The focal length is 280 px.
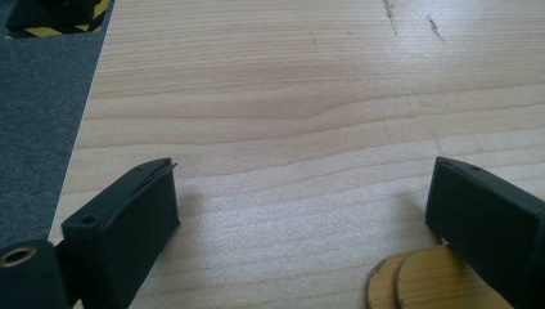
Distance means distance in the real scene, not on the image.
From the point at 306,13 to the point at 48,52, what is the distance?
1.234 meters

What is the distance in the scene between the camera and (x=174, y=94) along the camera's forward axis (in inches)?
4.91

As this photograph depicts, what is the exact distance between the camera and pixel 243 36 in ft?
0.463

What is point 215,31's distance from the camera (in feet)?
0.469

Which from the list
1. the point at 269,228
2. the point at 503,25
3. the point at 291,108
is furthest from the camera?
the point at 503,25

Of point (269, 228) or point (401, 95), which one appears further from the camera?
point (401, 95)

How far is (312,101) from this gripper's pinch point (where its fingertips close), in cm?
3.3

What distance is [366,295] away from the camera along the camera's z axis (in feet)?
0.285

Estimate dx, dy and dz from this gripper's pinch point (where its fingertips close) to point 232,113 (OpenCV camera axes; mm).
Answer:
(-27, -25, 6)

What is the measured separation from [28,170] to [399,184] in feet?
3.360

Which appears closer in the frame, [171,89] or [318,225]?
[318,225]

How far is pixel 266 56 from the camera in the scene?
0.442 feet

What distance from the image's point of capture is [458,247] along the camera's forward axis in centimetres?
7.7

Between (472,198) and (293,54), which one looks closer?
(472,198)

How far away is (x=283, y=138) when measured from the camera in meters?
0.114

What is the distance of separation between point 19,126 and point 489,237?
3.827 feet

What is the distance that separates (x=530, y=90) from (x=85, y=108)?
0.197m

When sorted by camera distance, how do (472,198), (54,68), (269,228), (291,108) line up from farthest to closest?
(54,68) > (291,108) > (269,228) > (472,198)

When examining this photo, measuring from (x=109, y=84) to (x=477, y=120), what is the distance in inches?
6.42

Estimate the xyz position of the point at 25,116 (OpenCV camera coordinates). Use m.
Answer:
(-0.792, -0.121, 0.883)

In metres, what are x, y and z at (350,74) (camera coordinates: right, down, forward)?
(0.036, -0.037, 0.129)

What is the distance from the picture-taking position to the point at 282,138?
0.373 ft

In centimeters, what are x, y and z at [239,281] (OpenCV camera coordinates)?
(-1.1, 4.1, 8.9)

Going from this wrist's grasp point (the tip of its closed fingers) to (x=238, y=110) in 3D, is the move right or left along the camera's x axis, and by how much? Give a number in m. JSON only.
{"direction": "left", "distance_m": 0.025}

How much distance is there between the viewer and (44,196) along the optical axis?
0.762m

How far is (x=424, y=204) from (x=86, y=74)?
1143mm

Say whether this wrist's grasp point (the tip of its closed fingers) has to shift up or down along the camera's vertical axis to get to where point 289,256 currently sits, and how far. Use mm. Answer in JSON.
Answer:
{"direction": "down", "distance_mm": 27}
